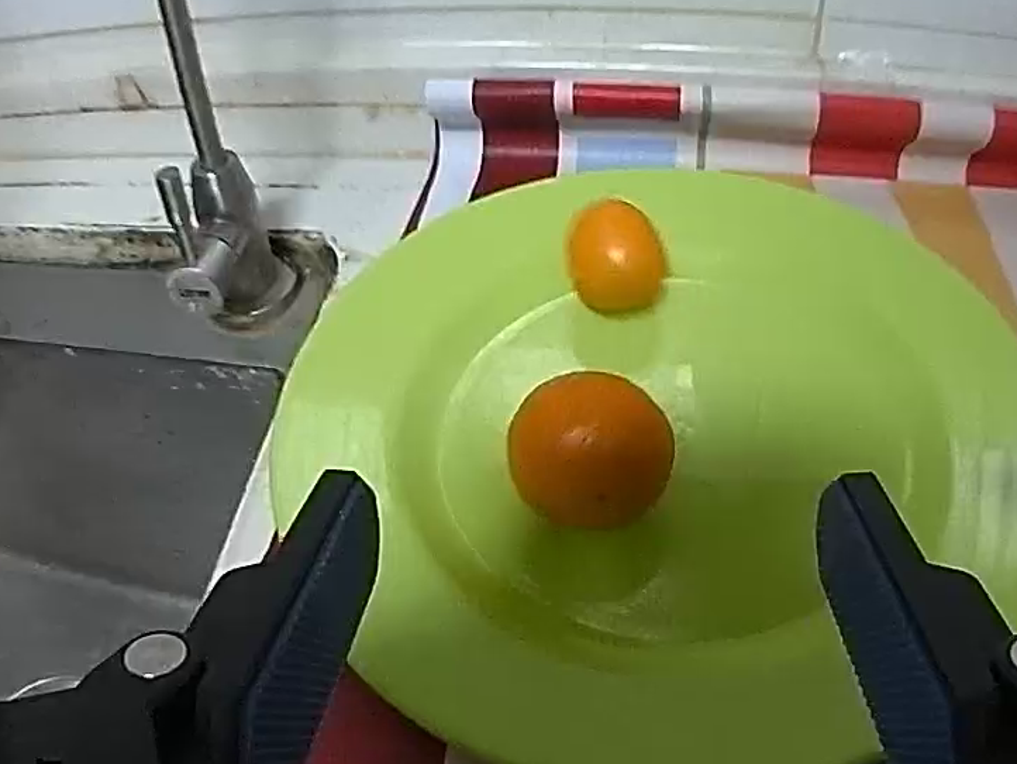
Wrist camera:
Input: A robot reported the faucet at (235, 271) as the less distant object compared with the small orange at (588, 443). Was that report accurate?
Output: no
Input: For a grab at the centre of this view, which way should the robot correct to get the faucet, right or left?
Output: left
Input: Trimming the image upward from its lower edge, which of the faucet or the small orange at (588, 443) is the first to be trimmed off?
Output: the small orange
Input: For a narrow frame that holds only half the photo, right or left, which half should go in so the faucet is included?
Output: left
Input: Someone says the faucet is nearer to the camera than the small orange at (588, 443). Are they right?
Output: no
Input: Rotating the image by a half turn, which half holds the green plate at (665, 660), left or right?
Output: left
